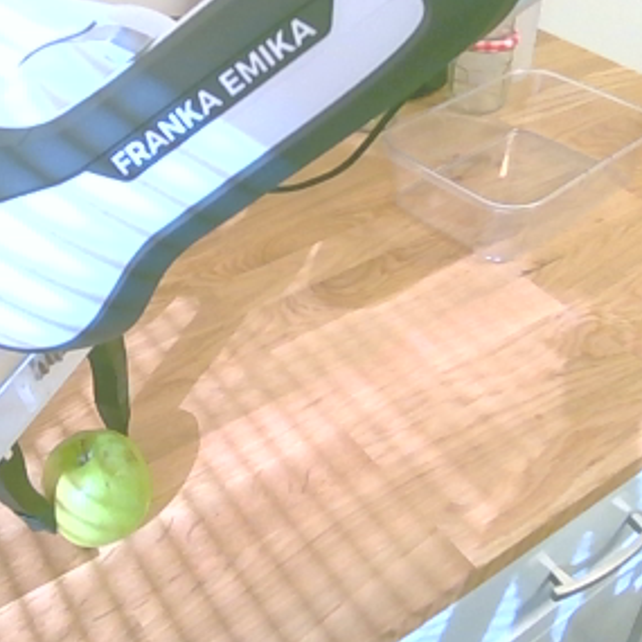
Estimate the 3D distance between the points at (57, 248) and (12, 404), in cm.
21.4
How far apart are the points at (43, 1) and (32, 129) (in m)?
0.104
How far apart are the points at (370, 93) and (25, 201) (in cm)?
12.3
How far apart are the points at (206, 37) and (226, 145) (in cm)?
3.6
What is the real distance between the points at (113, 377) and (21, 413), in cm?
10.1
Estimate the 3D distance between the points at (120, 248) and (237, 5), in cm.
9.7
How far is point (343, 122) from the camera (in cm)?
28.5
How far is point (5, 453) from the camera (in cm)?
50.7
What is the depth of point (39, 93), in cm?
34.9
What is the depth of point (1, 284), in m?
0.318
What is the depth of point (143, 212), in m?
0.306
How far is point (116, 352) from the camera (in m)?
0.594
